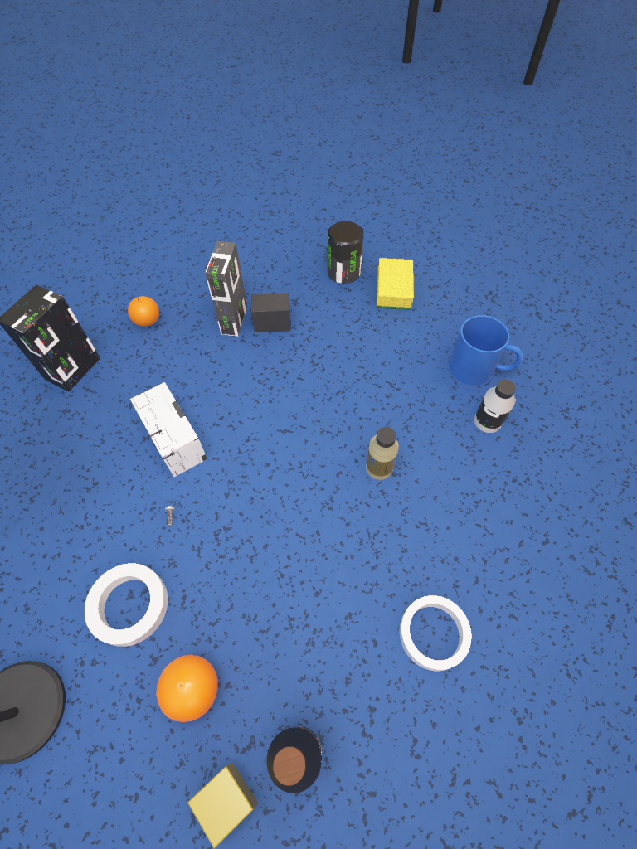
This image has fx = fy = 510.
I'm checking: the spot at pixel (141,623) further than 70 inches from the camera? (yes/no) -> no
How much greater is the camera distance to the sponge seen at (395,283) than to the mug seen at (477,361)? -> The sponge seen at (395,283) sits 5.8 inches further back.
Report the point-to-point distance between the spot at pixel (70,294) and the sponge seen at (395,283). -> I get 27.5 inches.
What's the range from the camera to the spot at pixel (509,376)? -> About 38.5 inches from the camera.
Where along the depth axis is the box seen at (270,312), counting from the camera? -> The box seen at (270,312) sits about 38.9 inches away.
From this vantage point, how far off is the spot at pixel (492,423)? -> Close to 34.9 inches.
How far off is the spot at pixel (178,387) from whoever took this picture? -> I'd estimate 38.2 inches.
If I drew a straight line from the mug seen at (477,361) to the spot at pixel (491,409), how long would it be? -> About 4.0 inches.
